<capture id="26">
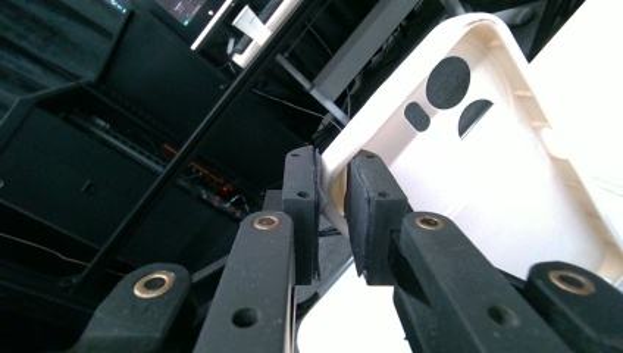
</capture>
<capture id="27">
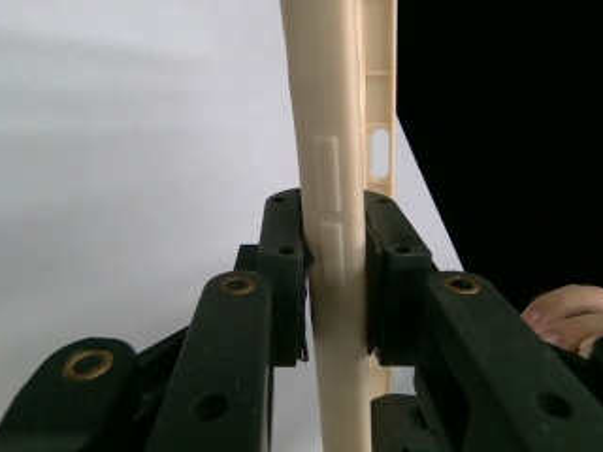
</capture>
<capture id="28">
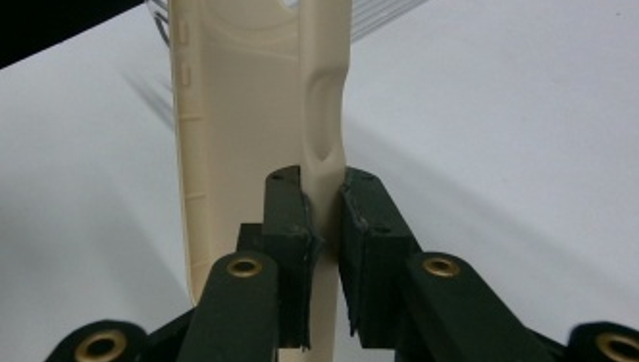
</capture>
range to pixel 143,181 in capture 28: 260 mm
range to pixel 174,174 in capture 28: 261 mm
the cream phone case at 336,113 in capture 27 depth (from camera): 76 mm
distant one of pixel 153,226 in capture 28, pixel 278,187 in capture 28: Pixel 153,226 in capture 28
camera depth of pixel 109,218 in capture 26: 1099 mm
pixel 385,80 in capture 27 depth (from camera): 132 mm
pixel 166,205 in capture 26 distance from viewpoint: 1226 mm
